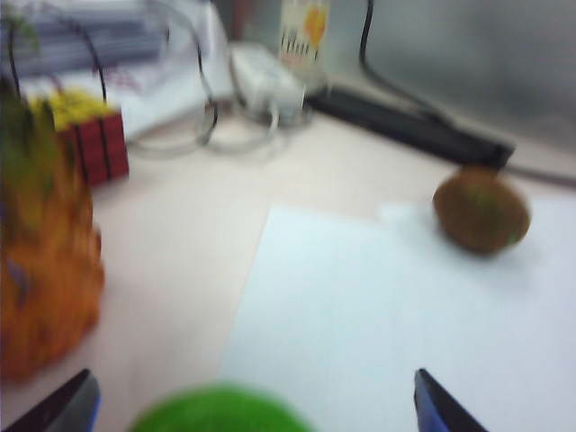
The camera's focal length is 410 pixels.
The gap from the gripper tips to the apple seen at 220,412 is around 0.043 m.
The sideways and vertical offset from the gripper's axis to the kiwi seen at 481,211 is 0.139 m right and 0.068 m down.
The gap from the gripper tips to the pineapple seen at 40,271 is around 0.109 m.
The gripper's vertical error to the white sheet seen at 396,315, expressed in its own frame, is 0.105 m down.
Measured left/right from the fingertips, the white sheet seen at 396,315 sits 0.070 m right.
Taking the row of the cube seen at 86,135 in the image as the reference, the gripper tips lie below it.
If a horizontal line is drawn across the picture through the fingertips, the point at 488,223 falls above it.
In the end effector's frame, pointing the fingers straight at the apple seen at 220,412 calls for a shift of 0.014 m left and 0.038 m down.
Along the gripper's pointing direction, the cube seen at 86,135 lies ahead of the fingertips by 0.227 m.
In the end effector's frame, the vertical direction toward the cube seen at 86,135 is down.
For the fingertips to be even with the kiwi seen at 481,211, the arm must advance 0.190 m.
